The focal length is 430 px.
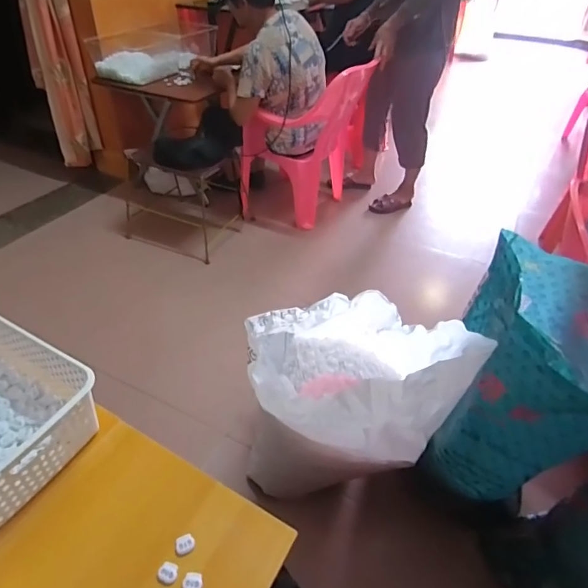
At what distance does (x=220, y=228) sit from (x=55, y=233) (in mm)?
755

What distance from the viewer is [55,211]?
195.9 centimetres

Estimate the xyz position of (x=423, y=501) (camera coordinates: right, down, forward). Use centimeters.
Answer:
(29.3, 47.2, 99.7)

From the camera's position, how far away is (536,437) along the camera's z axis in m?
0.71

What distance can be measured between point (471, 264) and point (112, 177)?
1839mm

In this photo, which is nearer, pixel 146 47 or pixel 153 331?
pixel 153 331

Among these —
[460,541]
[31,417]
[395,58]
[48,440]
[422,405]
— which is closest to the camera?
[48,440]

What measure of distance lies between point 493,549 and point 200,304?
1.06 m

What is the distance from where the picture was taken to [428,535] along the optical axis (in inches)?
38.33

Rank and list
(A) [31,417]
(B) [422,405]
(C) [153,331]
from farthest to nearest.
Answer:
(C) [153,331] > (B) [422,405] > (A) [31,417]

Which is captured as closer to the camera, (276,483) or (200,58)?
(276,483)

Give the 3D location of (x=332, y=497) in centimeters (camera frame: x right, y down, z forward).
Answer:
(8.9, 48.5, 103.5)

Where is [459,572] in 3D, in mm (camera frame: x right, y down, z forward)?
(347, 584, 925)

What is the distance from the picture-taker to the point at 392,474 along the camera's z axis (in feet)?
3.39

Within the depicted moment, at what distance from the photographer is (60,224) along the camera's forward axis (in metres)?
1.93

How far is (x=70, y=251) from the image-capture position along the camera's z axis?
1.86 metres

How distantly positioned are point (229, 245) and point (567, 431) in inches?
55.94

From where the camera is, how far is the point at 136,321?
142.9 centimetres

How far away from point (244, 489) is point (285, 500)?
104 millimetres

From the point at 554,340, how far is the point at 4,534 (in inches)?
38.63

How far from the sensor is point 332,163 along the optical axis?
6.681ft

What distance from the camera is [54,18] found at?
1.78 metres

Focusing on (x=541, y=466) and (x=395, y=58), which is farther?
(x=395, y=58)
